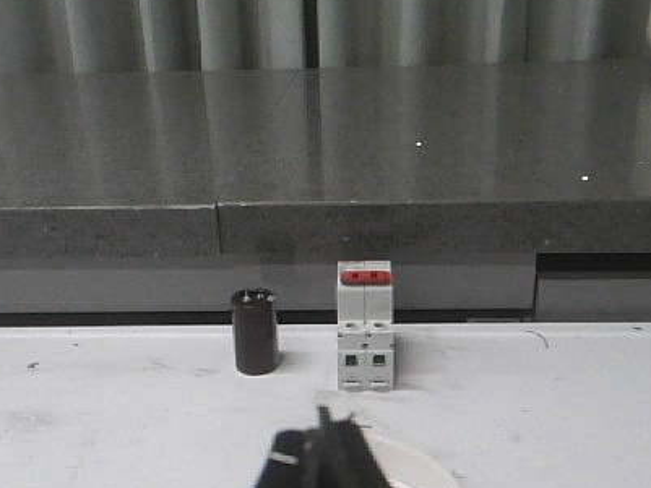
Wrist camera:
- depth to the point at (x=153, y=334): 58.7 centimetres
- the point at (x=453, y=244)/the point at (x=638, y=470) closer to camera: The point at (x=638, y=470)
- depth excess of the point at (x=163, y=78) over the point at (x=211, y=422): 62.7 centimetres
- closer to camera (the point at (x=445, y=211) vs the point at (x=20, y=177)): The point at (x=445, y=211)
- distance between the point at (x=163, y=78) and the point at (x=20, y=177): 49.5 centimetres
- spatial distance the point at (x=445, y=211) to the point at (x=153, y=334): 23.1 centimetres
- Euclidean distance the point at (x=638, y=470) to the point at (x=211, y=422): 24.0 centimetres
